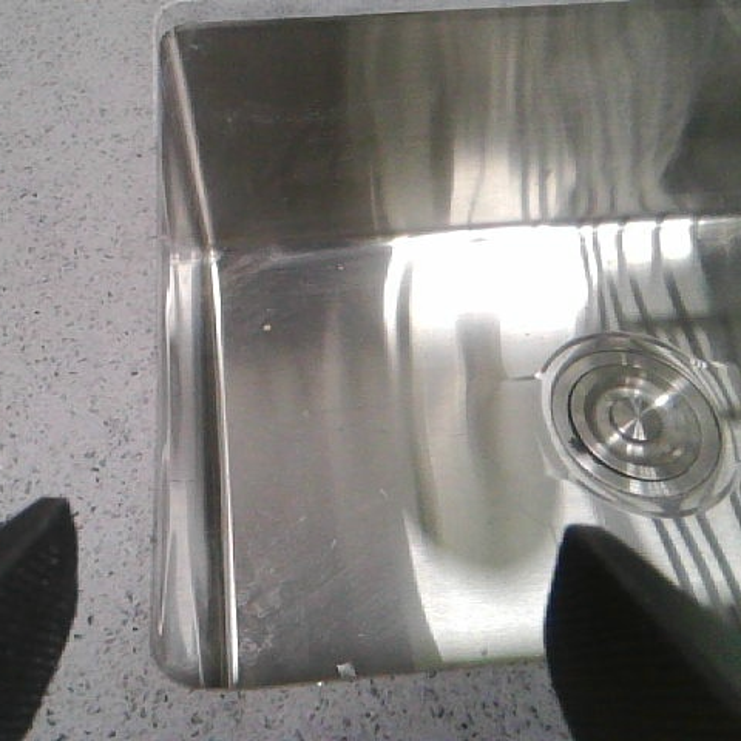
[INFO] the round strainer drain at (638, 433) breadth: 0.115 m.
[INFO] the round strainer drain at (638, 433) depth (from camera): 0.502 m.
